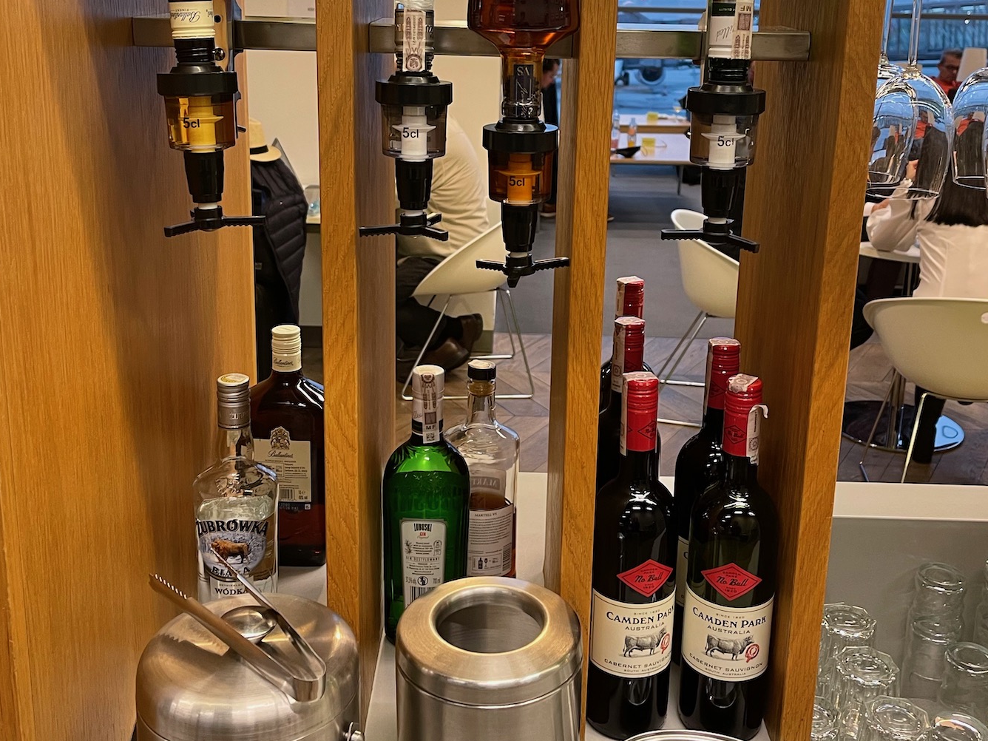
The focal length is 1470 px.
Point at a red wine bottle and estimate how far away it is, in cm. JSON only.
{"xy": [633, 579], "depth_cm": 112.7}
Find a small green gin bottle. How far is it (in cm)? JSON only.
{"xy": [423, 505], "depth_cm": 123.1}
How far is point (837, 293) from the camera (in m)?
1.098
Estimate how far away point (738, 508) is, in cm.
114.6
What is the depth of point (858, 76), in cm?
105.7
